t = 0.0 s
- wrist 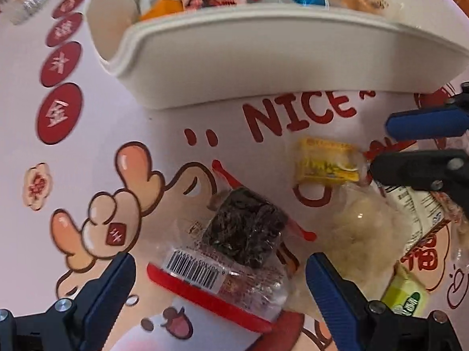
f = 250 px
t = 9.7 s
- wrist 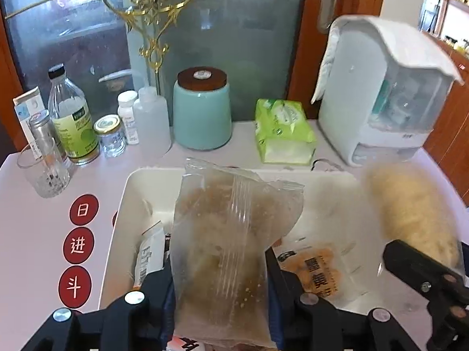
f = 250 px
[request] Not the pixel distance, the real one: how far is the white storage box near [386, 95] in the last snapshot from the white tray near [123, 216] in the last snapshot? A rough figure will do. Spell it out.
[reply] four hundred forty-nine millimetres
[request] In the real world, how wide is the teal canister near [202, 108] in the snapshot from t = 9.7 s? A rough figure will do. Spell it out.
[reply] one hundred two millimetres
